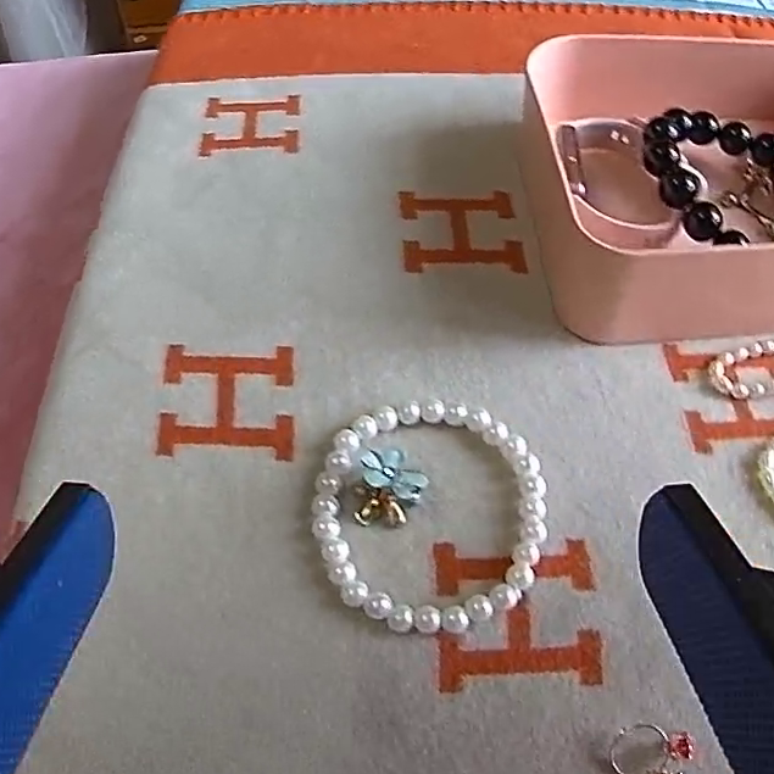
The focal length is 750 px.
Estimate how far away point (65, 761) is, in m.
0.170
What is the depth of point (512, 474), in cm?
22.3
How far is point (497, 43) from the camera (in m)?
0.377
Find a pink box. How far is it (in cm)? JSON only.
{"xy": [618, 290], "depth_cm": 23.0}
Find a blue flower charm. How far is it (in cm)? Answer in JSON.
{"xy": [388, 483], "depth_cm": 21.2}
